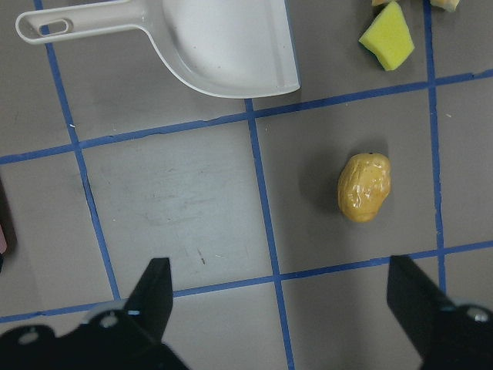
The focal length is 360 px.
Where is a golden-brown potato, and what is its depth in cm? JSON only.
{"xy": [364, 186], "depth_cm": 44.2}
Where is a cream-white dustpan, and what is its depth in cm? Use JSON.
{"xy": [223, 46], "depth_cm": 44.1}
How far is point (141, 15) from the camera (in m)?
0.421
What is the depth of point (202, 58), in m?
0.443
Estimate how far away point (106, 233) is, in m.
0.494
